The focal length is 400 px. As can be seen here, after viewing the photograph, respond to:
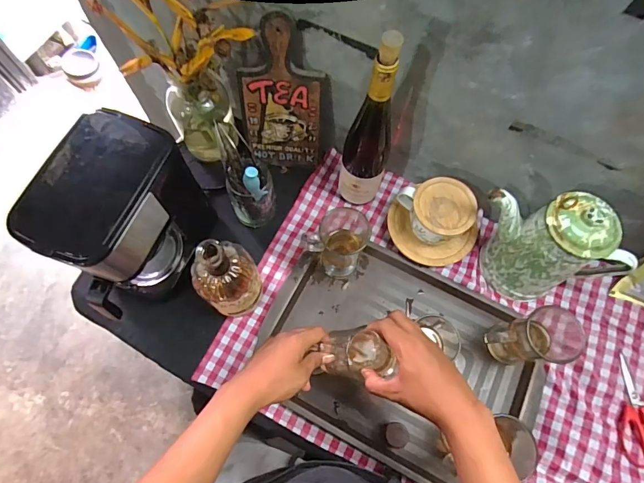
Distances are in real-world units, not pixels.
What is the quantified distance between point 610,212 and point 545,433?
0.338 meters

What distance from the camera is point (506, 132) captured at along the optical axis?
549 mm

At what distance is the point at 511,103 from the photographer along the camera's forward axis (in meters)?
0.506

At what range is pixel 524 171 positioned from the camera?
601 mm

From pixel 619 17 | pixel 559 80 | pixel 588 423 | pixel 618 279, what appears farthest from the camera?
pixel 618 279

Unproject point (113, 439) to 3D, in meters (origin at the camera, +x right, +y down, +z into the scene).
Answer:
(-0.632, 0.597, 1.200)

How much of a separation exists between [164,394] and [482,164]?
45.43 inches

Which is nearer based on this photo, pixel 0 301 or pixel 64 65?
pixel 0 301

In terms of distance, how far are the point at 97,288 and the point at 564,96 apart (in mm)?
644

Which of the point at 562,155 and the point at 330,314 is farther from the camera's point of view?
the point at 330,314

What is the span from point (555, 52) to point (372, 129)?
0.228 metres

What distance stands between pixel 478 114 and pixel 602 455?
511mm

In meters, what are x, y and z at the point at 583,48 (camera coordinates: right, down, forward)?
(0.267, -0.197, 0.406)

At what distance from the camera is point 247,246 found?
715mm

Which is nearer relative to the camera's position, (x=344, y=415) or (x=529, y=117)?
(x=529, y=117)

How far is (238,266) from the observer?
1.855 ft

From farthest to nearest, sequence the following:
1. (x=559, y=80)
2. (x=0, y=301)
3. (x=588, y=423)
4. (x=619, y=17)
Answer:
(x=0, y=301)
(x=588, y=423)
(x=559, y=80)
(x=619, y=17)

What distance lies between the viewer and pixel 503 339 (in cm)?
56.0

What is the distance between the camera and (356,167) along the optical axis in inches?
25.33

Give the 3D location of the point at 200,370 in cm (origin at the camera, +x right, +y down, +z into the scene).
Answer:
(-19.5, 20.7, 64.0)

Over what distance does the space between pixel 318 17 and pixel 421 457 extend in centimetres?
64.8

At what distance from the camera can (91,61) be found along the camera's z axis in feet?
5.877

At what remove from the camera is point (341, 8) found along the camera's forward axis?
50.5 cm
